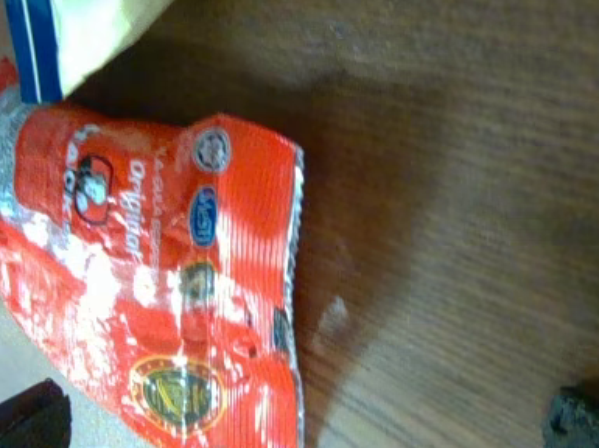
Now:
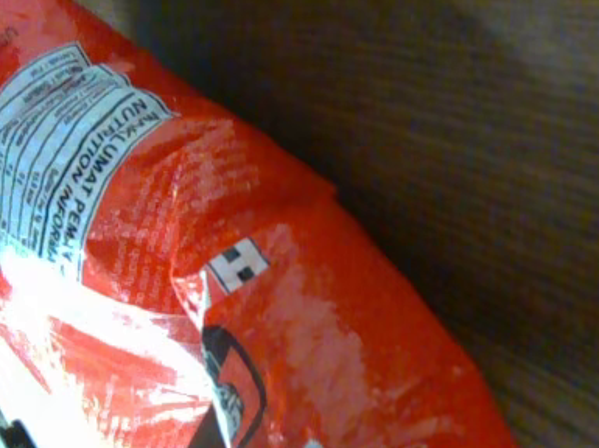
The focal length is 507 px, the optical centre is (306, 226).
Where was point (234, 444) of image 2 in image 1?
moved
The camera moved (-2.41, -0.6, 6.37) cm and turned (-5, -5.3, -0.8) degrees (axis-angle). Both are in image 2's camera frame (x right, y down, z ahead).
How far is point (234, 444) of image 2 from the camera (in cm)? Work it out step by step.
Same point in image 1: it moved, so can't triangulate
Depth by eye ≈ 6.4 cm
